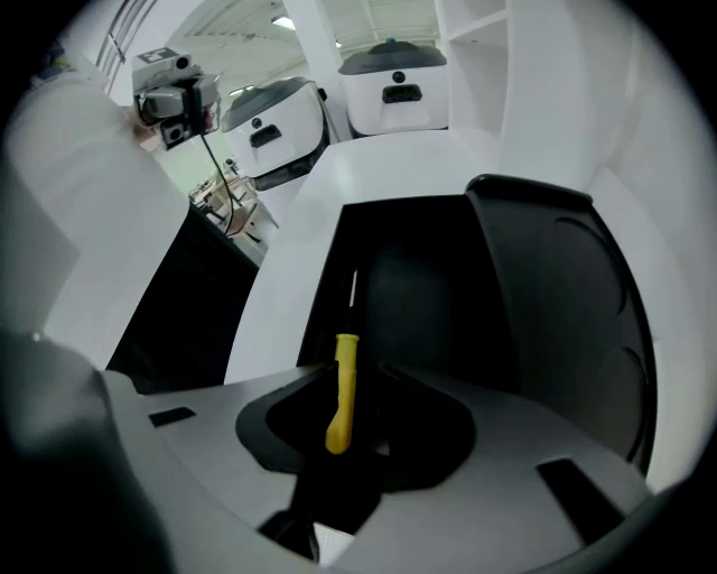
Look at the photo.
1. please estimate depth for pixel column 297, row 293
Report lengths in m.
0.180 m.
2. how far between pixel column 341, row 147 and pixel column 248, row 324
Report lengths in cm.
47.5 cm.
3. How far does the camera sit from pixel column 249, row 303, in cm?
19.0 cm.
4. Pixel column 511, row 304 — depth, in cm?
6.8 cm.
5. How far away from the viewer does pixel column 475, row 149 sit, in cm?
25.6 cm.
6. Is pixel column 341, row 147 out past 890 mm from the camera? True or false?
False.
